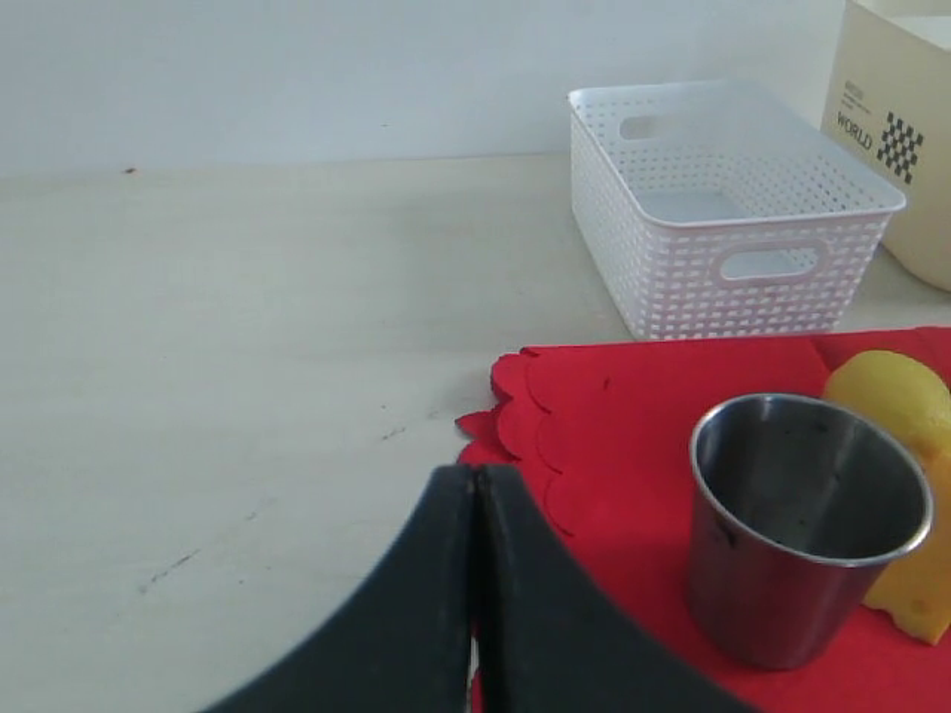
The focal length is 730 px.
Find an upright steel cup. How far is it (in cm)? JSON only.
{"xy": [803, 529], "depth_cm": 29.7}
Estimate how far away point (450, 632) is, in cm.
7.2
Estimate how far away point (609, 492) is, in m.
0.346
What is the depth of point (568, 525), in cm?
33.2
